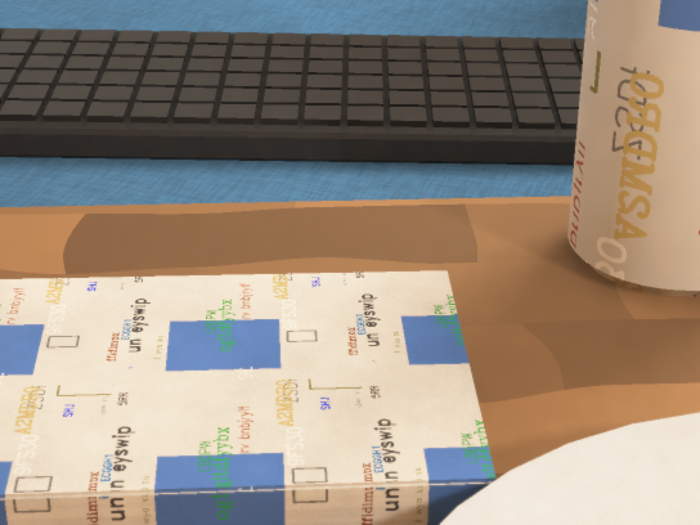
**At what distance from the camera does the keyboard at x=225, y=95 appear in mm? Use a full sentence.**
The keyboard at x=225, y=95 lies at roughly 693 millimetres from the camera.

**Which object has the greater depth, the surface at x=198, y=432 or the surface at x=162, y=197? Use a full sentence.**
When the surface at x=198, y=432 and the surface at x=162, y=197 are compared by camera distance, the farther is the surface at x=162, y=197.

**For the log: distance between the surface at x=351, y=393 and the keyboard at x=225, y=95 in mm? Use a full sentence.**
Measured in 3D, the distance from the surface at x=351, y=393 to the keyboard at x=225, y=95 is 263 millimetres.

